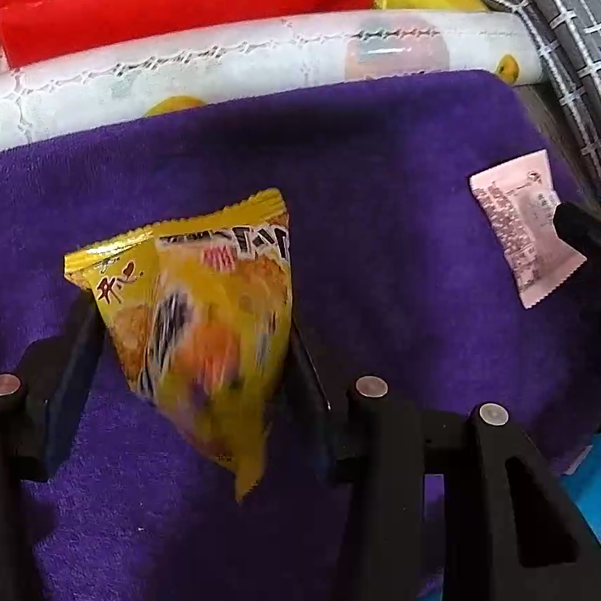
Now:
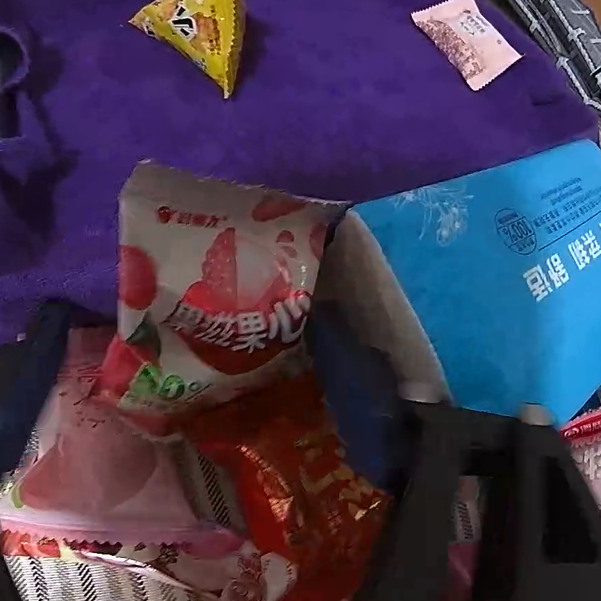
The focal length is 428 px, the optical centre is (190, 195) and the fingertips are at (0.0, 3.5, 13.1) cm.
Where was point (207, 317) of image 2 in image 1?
out of view
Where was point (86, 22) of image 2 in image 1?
[24, 252]
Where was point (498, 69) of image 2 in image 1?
[558, 278]
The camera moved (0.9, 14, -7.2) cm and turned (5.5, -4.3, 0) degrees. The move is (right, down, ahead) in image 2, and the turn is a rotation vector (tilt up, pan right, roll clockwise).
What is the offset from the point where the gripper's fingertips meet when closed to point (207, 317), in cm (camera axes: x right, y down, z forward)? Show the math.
Match in image 1: out of view, so can't triangulate
Depth by eye ≈ 9.1 cm
Right of the camera = (x - centre x) · depth / focal length = (207 - 190) · 9.1 / 428 = 0.4 cm
Down from the camera = (y - centre y) · depth / focal length = (317 - 195) · 9.1 / 428 = 2.6 cm
From the fingertips = (right, down, depth) - fingertips = (0.4, 2.6, 9.1) - (0.0, 3.5, 13.1) = (0.4, -0.9, -4.0) cm
If I closed now, would that point be between the fingertips? no
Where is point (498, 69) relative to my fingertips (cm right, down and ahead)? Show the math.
Match in image 1: (558, 278)
Lens distortion: too large to triangulate
Depth by eye ≈ 21.5 cm
Right of the camera ≈ 19.9 cm
Down from the camera ≈ -8.2 cm
From the fingertips = (right, down, depth) - fingertips = (19.9, -8.2, 21.5) - (0.0, 3.5, 13.1) = (19.9, -11.7, 8.4) cm
If I closed now, would that point be between the fingertips? no
